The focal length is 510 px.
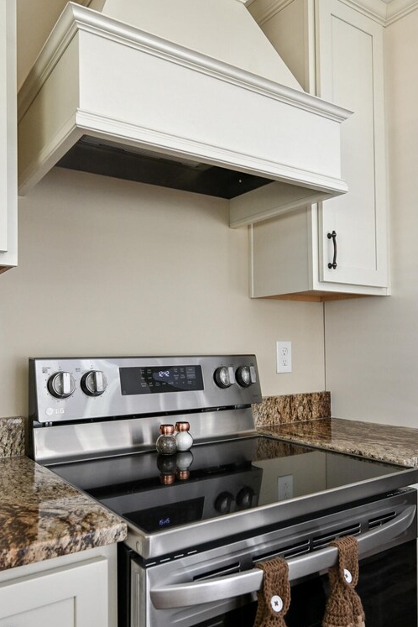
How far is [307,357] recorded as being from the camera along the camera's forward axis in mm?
2102

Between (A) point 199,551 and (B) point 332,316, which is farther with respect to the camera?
(B) point 332,316

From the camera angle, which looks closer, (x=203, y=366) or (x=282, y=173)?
(x=282, y=173)

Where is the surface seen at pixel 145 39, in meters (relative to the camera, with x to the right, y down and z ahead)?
(-0.14, -0.60, 1.15)

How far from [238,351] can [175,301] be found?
33 cm

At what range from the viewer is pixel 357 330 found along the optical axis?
6.70 ft

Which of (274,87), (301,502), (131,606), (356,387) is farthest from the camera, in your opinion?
(356,387)

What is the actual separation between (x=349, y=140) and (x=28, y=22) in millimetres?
1085

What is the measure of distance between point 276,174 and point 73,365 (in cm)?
76

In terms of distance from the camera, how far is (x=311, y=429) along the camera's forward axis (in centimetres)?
186

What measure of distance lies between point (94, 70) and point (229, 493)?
0.95 meters

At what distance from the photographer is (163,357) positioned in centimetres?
158

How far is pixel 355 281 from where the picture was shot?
1.80 metres

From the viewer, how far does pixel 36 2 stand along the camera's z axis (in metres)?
1.52

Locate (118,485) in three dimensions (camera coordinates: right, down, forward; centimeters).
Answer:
(-21, 40, 116)

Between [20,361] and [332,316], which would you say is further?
[332,316]

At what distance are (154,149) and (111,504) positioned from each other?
31.2 inches

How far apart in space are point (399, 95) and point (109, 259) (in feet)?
4.03

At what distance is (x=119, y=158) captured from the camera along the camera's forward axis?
4.68ft

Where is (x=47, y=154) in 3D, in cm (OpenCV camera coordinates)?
(-38, -37, 120)

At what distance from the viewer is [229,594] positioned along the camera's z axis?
89cm

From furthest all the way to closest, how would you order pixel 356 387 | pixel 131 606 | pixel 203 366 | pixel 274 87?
pixel 356 387, pixel 203 366, pixel 274 87, pixel 131 606

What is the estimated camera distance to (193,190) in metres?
1.75
